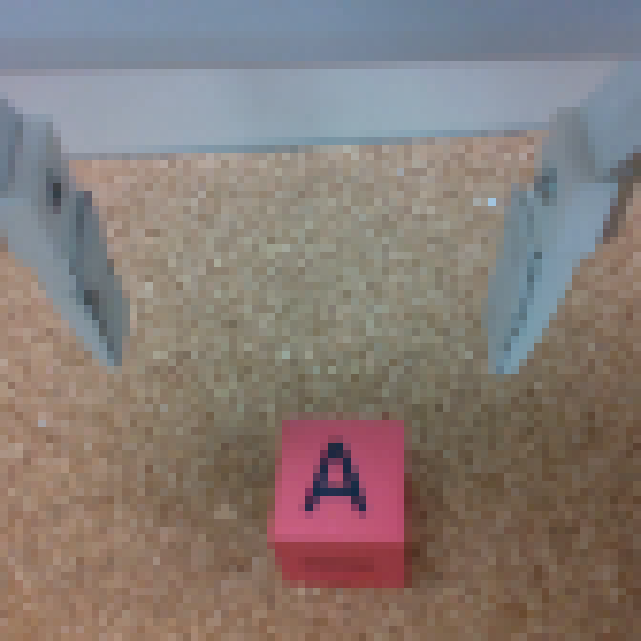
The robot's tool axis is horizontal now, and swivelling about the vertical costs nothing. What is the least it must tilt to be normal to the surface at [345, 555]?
about 1 deg
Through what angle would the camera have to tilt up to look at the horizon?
about 54 deg
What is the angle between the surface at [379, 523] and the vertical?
about 86 deg
